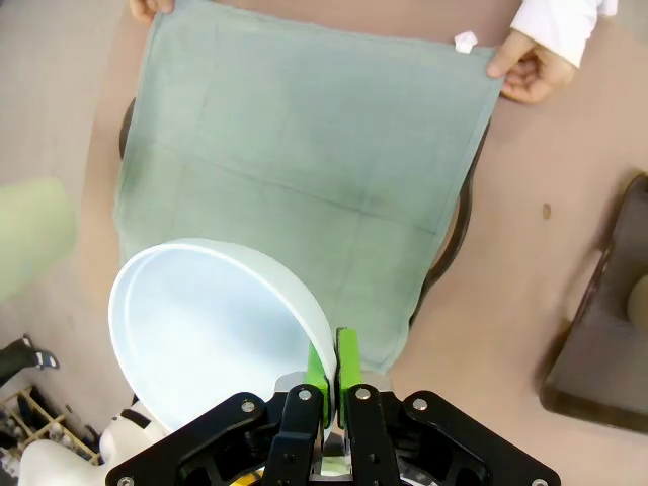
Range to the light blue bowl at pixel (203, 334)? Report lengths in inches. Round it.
Approximately 7 in.
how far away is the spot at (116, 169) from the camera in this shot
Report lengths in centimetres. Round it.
Approximately 49 cm.
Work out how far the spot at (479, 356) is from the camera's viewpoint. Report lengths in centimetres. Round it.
Approximately 37 cm.
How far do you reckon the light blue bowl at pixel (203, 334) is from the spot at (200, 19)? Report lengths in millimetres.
Approximately 408 mm.
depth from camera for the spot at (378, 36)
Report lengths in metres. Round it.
Approximately 0.33 m.
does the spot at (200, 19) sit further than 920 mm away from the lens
No.
